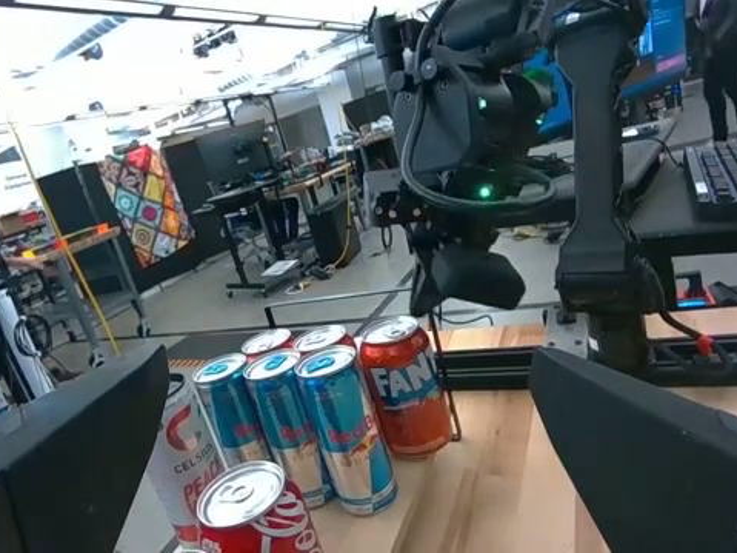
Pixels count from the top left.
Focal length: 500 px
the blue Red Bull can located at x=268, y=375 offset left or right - Left: 1.7 inches
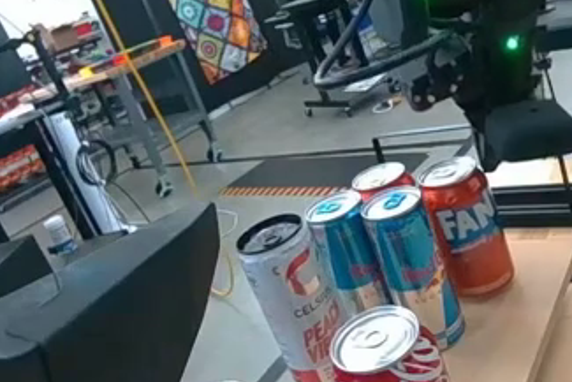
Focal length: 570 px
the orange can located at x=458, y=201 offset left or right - Right: 2.8 inches
